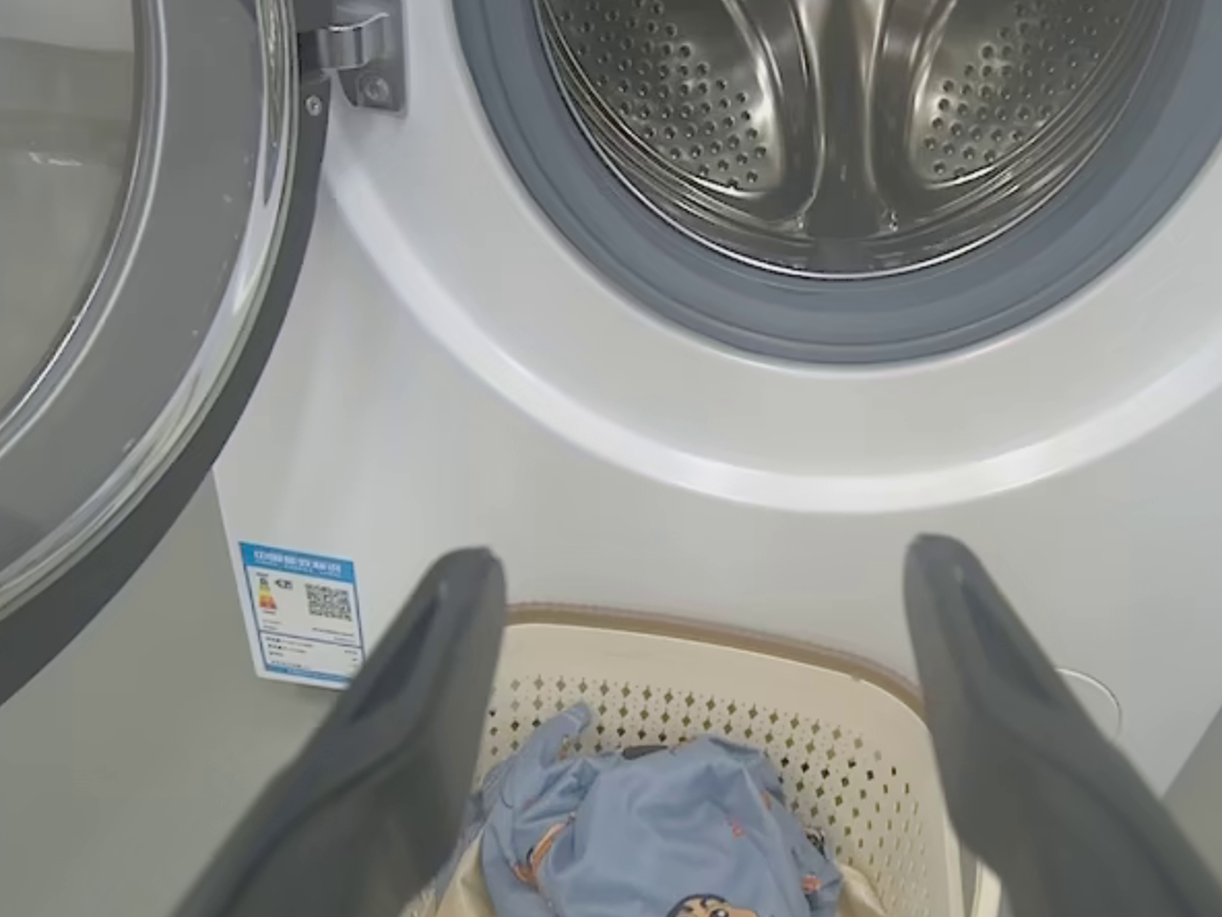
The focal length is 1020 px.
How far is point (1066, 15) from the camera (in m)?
0.43
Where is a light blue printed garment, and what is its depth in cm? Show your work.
Pixel: (663, 884)
Edges: (481, 866), (839, 890)
Size in the image = sqrt((839 - 481)^2 + (890 - 866)^2) = 359 px
True size: about 18.0 cm
Depth = focal length * true size / size in the image = 1020 * 18.0 / 359 = 51.1 cm
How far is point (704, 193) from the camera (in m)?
0.48
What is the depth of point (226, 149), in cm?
30.1
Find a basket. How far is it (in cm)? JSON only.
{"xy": [673, 678], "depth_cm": 56.5}
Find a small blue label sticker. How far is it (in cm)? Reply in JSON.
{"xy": [306, 616], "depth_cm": 58.6}
